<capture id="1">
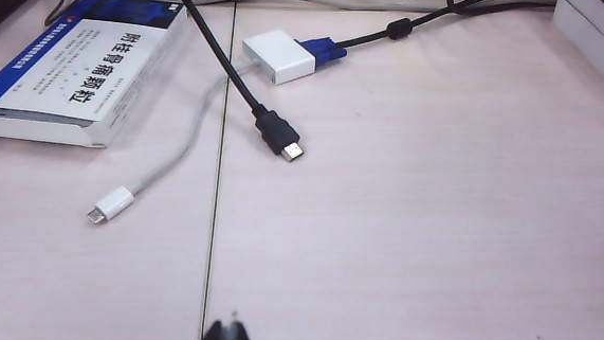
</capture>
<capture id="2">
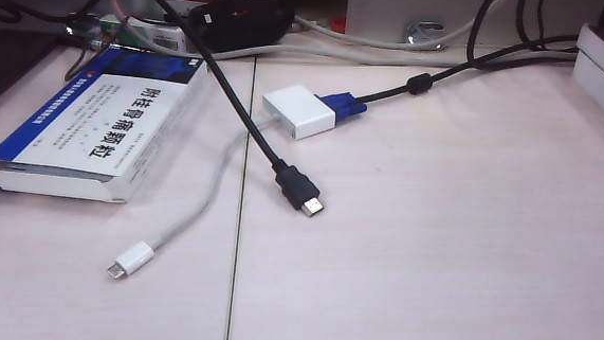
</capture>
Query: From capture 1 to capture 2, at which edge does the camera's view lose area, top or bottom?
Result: bottom
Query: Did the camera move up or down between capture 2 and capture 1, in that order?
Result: down
